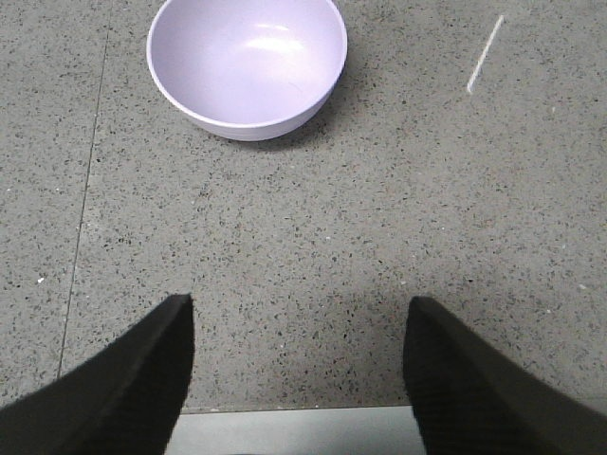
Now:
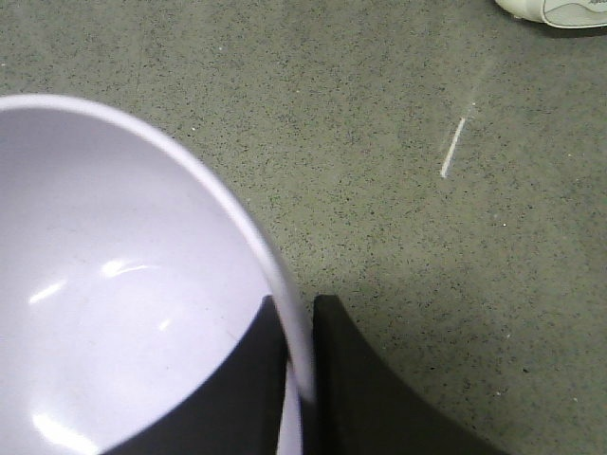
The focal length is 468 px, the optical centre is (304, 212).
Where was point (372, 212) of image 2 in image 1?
[404, 101]
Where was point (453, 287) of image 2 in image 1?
[499, 190]
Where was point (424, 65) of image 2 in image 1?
out of view
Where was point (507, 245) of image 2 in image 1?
[566, 143]
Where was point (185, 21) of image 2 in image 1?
out of view
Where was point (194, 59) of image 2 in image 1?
out of view
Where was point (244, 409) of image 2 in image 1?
on the gripper
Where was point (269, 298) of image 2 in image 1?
on the gripper
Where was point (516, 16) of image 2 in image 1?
out of view
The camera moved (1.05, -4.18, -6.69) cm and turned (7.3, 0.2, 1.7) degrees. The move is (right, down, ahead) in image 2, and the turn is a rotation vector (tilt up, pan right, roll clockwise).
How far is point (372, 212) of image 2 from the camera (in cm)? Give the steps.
Same point in image 1: (404, 101)
Lens distortion: small
Without the rotation = (404, 101) rotated by (-7.3, -0.2, -1.7) degrees = (398, 160)
Disparity in y = 160 - 212 = -52 px
Pixels from centre = 160 - 212 = -52 px
Depth = (focal length × move down - pixels from centre × move ahead) / disparity = (468 × (-4.18) - (-52) × (-6.69)) / (-52) = (-1956.24 - 347.88) / (-52) = -2304.12 / (-52) = 44.3 cm
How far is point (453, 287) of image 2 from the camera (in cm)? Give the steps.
Same point in image 1: (499, 190)
Lens distortion: small
Without the rotation = (499, 190) rotated by (-7.3, -0.2, -1.7) degrees = (497, 244)
Disparity in x = 497 - 453 = 44 px
Pixels from centre = 497 - 304 = 193 px
Depth = (focal length × move right - pixels from centre × move ahead) / disparity = (468 × 1.05 - 193 × (-6.69)) / 44 = (491.4 - (-1291.17)) / 44 = 1782.57 / 44 = 40.5 cm
